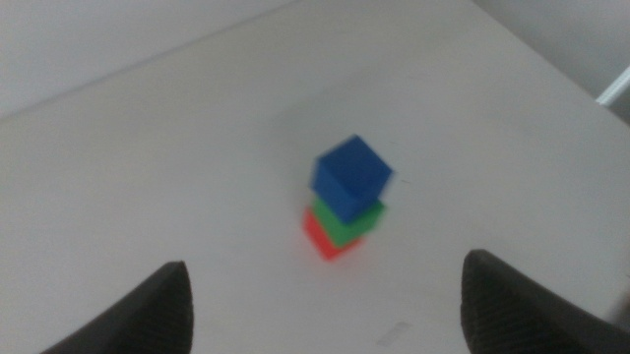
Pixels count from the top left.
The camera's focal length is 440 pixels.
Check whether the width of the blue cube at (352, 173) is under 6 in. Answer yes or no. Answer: yes
